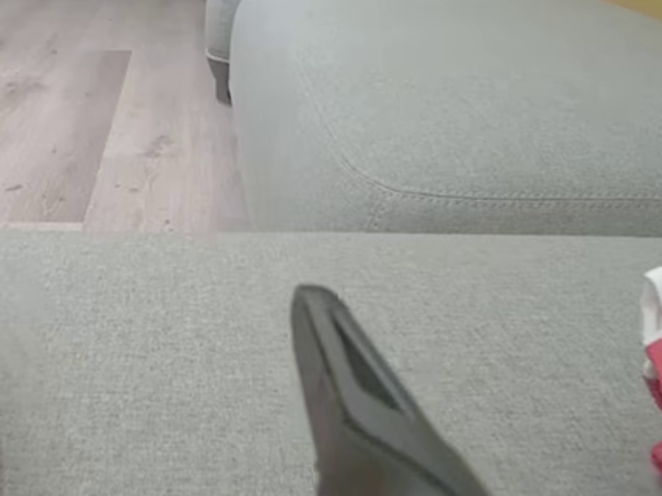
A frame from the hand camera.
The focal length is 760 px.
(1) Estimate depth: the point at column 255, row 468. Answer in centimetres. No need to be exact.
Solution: 25
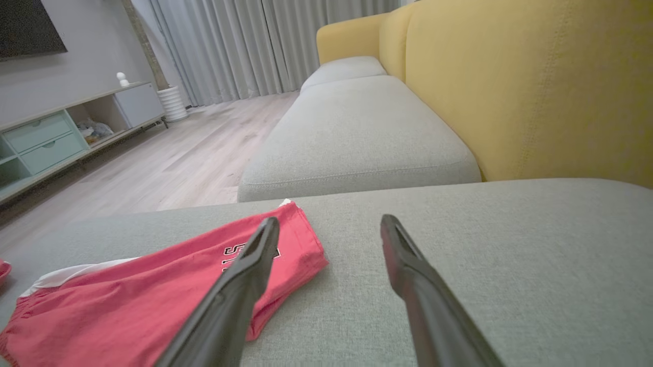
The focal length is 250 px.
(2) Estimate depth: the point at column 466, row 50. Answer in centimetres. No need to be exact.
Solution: 59
